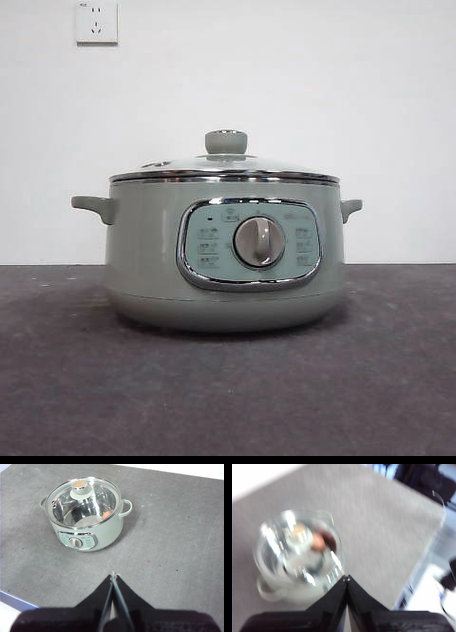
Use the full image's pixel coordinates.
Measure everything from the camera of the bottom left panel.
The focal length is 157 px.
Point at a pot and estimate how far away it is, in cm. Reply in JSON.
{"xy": [87, 527], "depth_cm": 44.0}
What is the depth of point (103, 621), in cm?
8.5
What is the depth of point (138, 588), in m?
0.47
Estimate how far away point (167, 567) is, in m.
0.50
